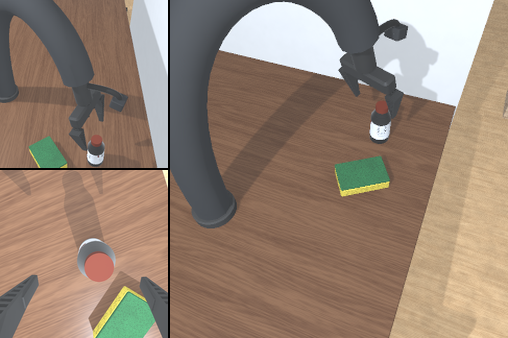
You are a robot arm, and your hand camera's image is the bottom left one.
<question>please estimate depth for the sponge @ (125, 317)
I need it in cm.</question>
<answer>23.6</answer>
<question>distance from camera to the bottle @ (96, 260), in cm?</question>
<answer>14.2</answer>
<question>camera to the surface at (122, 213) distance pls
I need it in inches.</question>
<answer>9.3</answer>
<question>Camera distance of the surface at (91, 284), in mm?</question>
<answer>256</answer>
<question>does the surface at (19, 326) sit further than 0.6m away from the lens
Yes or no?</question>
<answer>No</answer>
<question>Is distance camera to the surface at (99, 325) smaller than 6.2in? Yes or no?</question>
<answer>No</answer>
